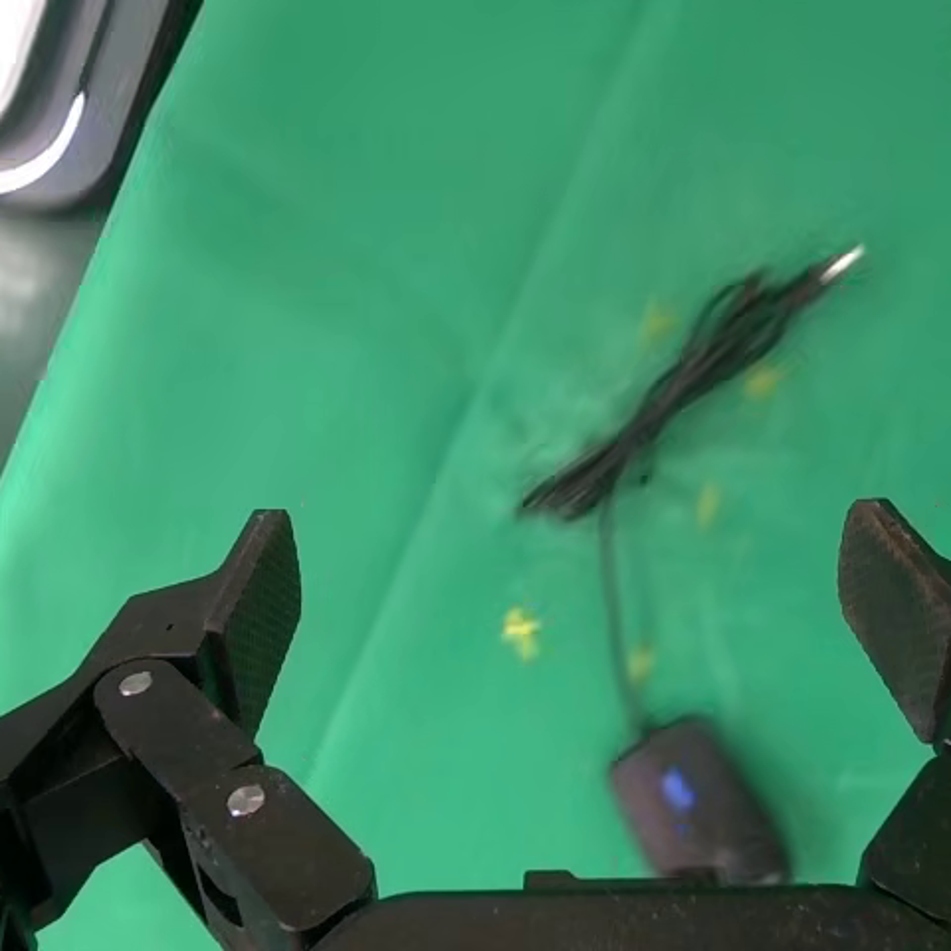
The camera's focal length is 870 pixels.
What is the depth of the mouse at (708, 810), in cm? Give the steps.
Actual span ≈ 5.4 cm
Edge pixels: (640, 847), (749, 788)
Span in the image = √((749 − 640)² + (847 − 788)²) = 124 px
Depth = focal length × actual span / span in the image = 870 × 5.4 / 124 = 37.9 cm
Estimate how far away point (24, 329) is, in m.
0.353
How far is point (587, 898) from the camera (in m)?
0.070
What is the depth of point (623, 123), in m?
0.345
